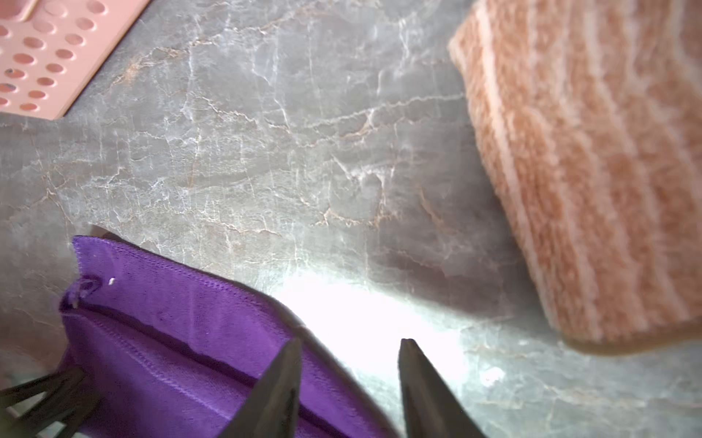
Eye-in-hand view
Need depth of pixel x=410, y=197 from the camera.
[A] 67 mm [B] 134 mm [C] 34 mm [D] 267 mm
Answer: [B] 134 mm
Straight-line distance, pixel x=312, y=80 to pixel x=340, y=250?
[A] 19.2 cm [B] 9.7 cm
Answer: [B] 9.7 cm
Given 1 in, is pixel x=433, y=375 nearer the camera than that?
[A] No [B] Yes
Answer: [A] No
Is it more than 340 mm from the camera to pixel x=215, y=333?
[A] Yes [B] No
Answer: [B] No
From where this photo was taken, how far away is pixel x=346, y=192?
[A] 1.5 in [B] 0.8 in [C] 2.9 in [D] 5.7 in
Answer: [D] 5.7 in
